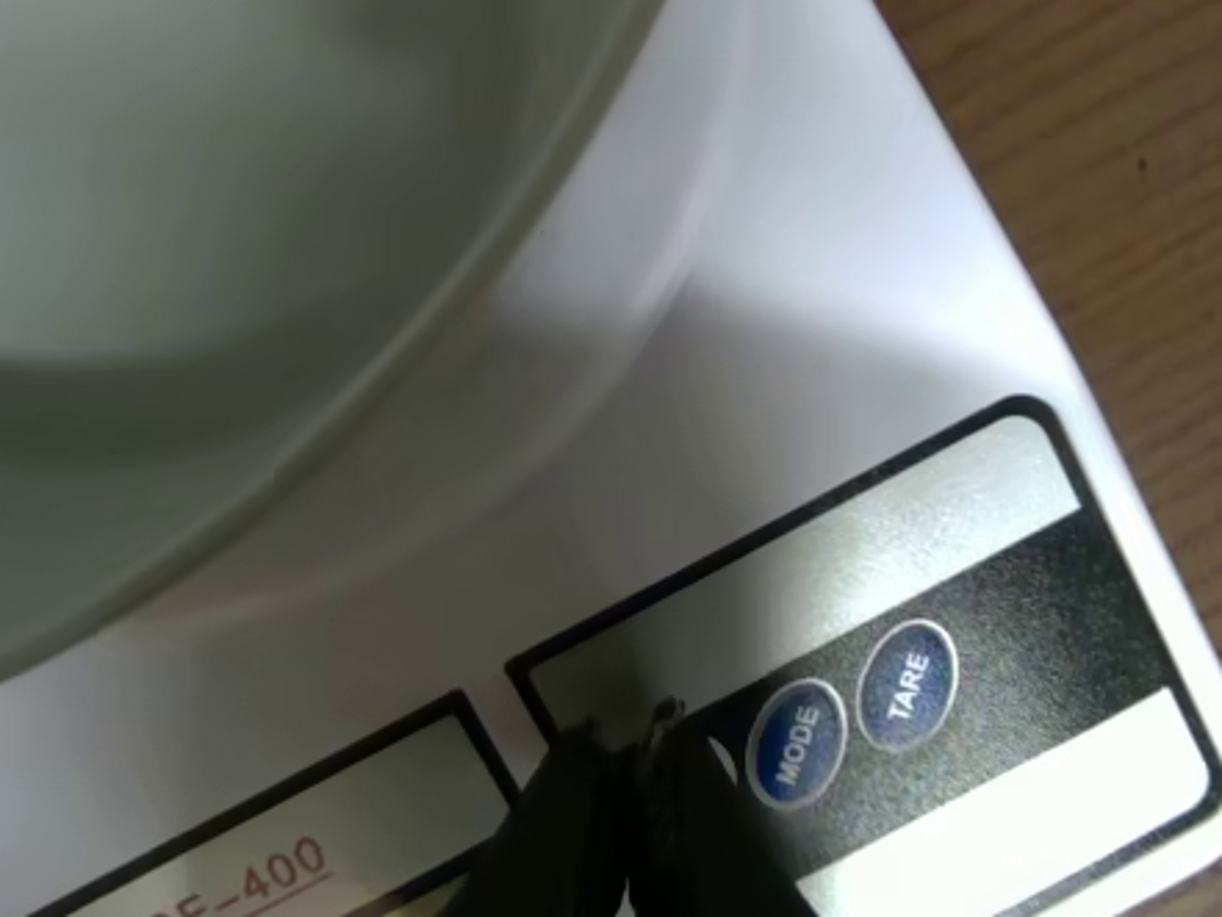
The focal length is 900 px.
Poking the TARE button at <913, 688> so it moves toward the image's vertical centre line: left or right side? right
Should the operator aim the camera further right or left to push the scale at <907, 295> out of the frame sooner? left
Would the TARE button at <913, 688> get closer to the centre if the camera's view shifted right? yes
